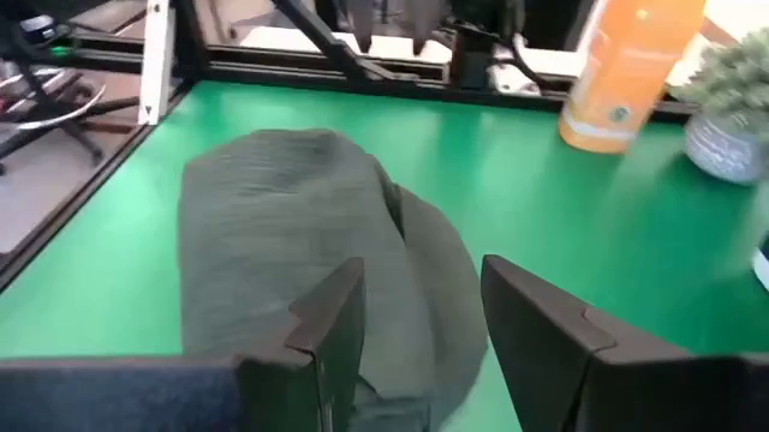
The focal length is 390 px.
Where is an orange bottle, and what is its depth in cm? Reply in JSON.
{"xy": [647, 28], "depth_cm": 34.0}
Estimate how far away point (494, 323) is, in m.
0.096
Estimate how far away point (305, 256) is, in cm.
23.2
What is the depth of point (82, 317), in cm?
27.8
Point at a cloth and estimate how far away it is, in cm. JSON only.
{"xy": [294, 205], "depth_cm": 25.1}
